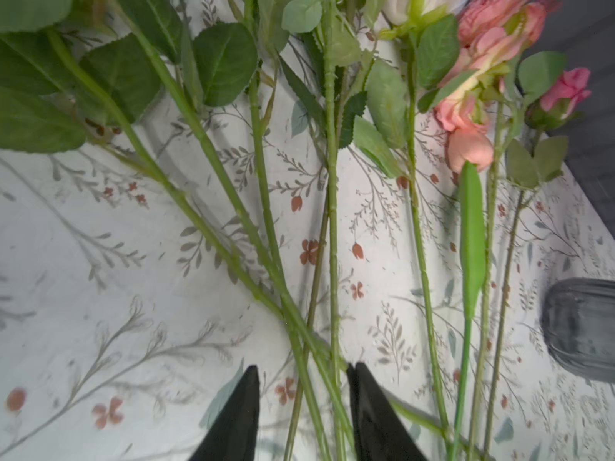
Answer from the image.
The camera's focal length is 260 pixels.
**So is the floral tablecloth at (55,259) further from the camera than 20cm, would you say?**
nope

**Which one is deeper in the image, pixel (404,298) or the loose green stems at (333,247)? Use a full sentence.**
Measured from the camera, the farther of the loose green stems at (333,247) and pixel (404,298) is pixel (404,298).

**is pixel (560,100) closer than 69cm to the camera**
yep

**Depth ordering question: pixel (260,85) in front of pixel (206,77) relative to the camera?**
nope

